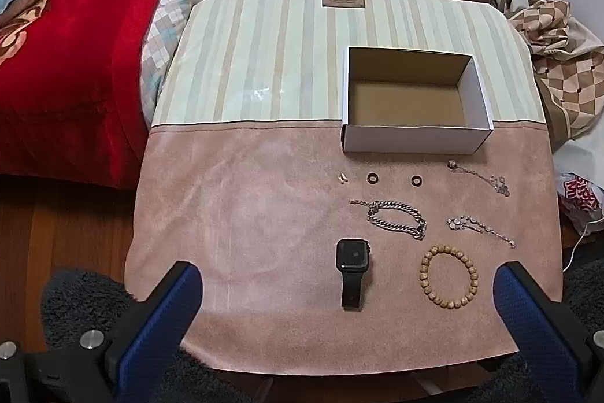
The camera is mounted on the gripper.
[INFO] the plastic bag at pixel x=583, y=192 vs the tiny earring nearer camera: The tiny earring.
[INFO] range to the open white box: 50.1cm.
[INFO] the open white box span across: 18.9cm.
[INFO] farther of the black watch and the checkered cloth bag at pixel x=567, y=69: The checkered cloth bag.
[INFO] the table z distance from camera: 42.5cm.
